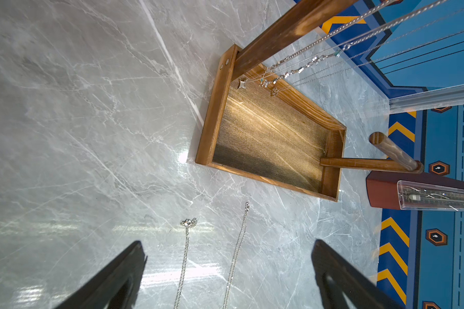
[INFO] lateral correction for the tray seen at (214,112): left 1.8 cm
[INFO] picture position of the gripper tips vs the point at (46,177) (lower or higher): lower
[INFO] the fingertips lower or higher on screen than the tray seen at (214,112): lower
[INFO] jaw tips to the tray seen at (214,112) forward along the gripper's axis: 15.1 cm
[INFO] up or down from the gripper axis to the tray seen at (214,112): up
